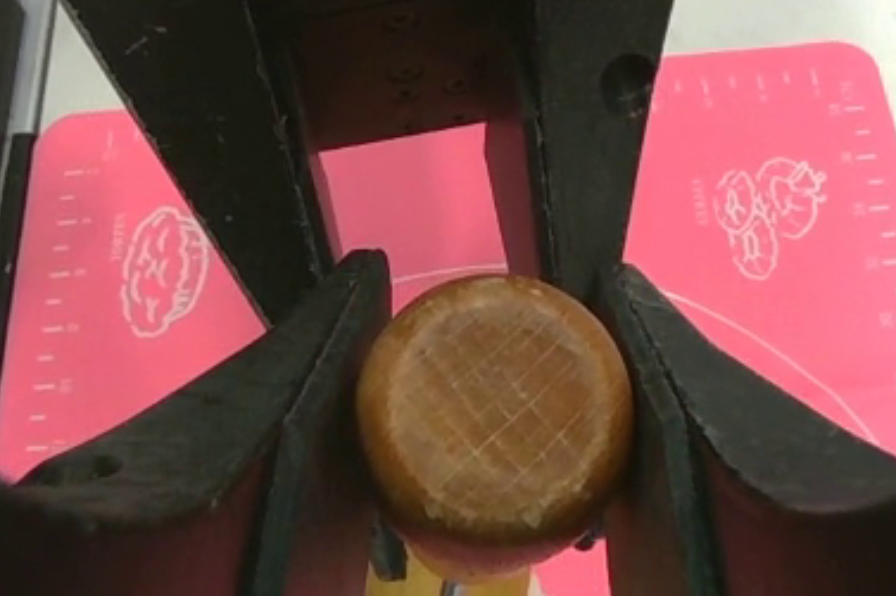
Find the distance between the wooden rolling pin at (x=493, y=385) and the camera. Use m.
Around 0.097 meters.

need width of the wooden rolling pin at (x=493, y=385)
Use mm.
Maybe 25 millimeters.

